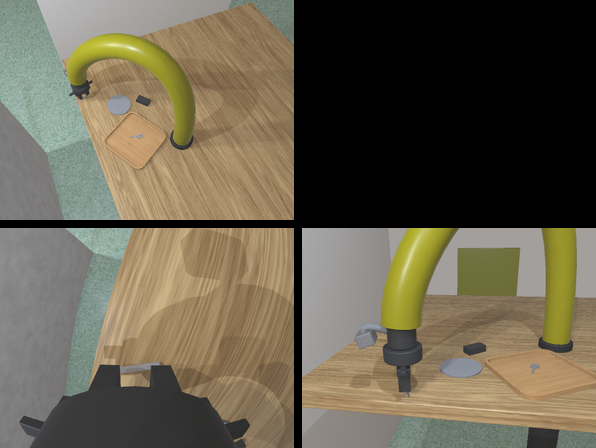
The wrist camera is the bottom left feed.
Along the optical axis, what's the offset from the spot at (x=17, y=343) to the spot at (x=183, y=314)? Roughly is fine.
-27cm
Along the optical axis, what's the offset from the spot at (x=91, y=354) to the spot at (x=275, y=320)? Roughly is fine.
-93cm
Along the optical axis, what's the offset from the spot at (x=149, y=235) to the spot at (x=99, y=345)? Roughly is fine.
2cm
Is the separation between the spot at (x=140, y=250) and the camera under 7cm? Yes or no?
no
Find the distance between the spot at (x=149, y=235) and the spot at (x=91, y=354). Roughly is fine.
106cm
